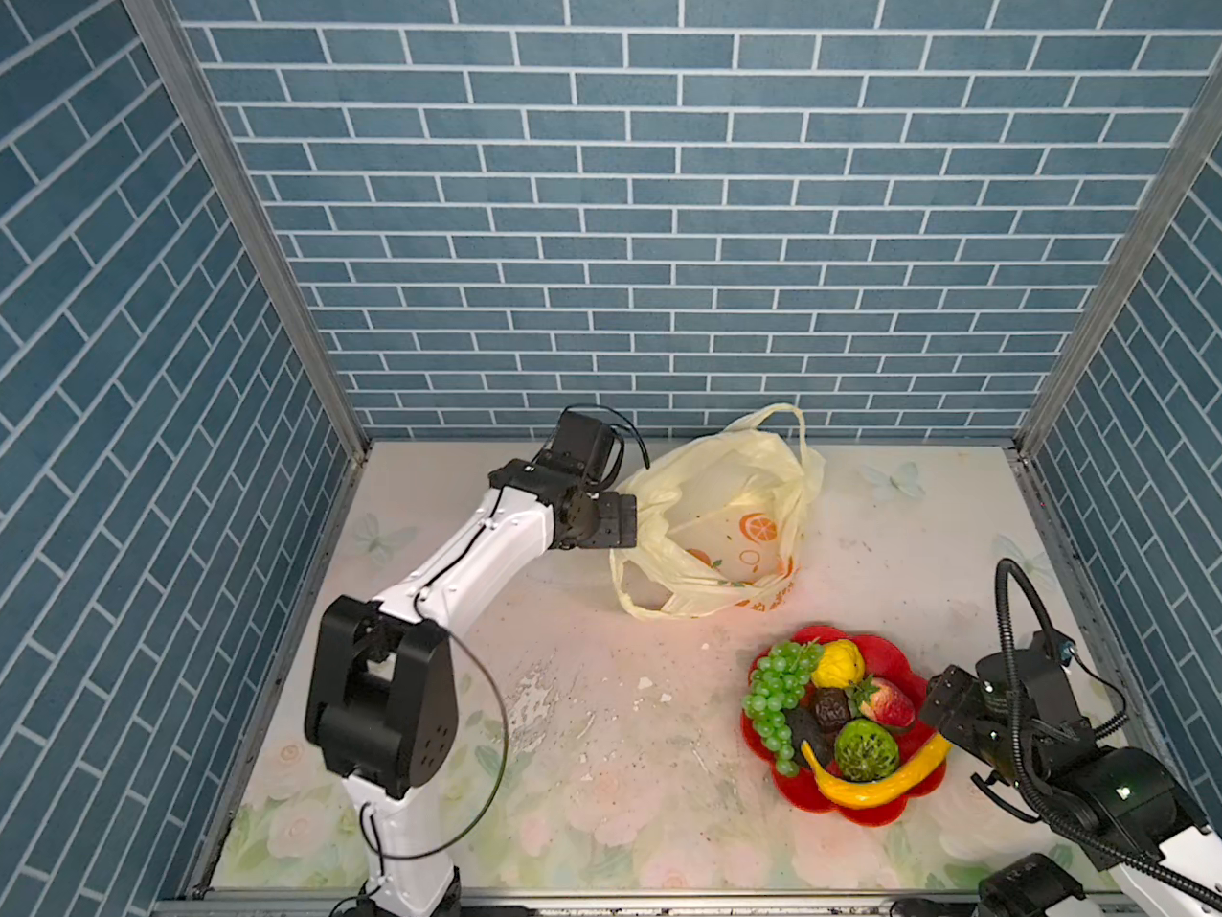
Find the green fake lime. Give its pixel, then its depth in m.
(867, 749), 0.821 m
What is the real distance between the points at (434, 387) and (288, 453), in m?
0.249
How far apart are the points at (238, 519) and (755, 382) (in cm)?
78.1
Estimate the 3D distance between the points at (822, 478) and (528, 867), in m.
0.656
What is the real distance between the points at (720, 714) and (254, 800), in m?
0.577
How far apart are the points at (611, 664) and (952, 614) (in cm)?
49.8
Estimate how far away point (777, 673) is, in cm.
86.4
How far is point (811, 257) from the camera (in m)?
0.995
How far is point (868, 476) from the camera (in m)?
1.200
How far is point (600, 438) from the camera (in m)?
0.750
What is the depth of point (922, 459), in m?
1.237
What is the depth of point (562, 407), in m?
1.223
